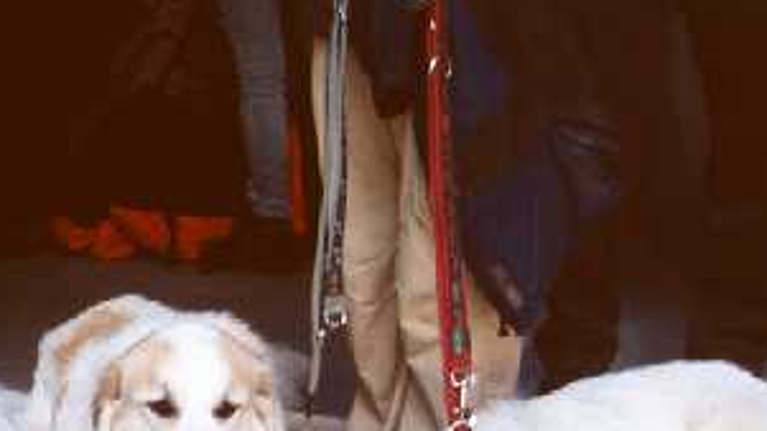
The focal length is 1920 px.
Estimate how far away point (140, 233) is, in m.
8.344
